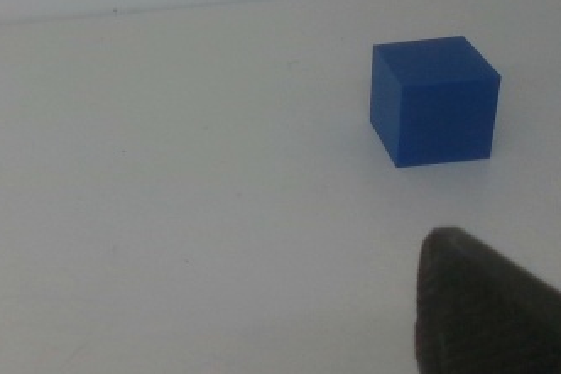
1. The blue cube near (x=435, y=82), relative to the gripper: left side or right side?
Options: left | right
right
